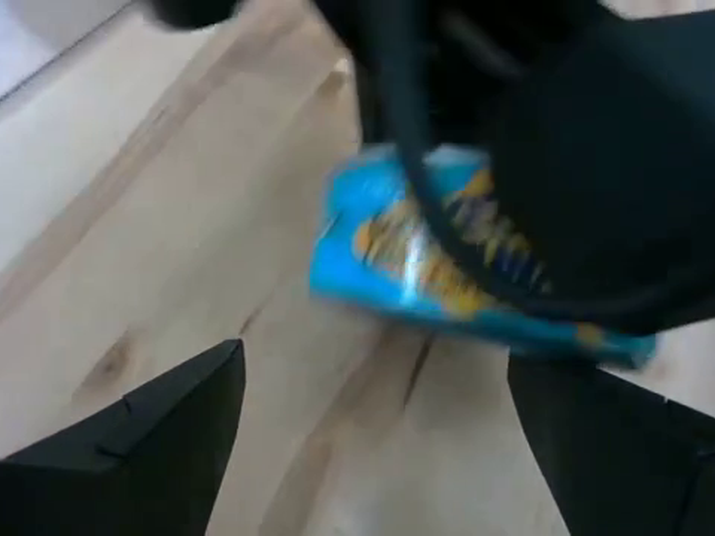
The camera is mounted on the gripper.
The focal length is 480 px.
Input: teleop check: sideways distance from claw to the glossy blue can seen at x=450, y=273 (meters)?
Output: right by 0.011
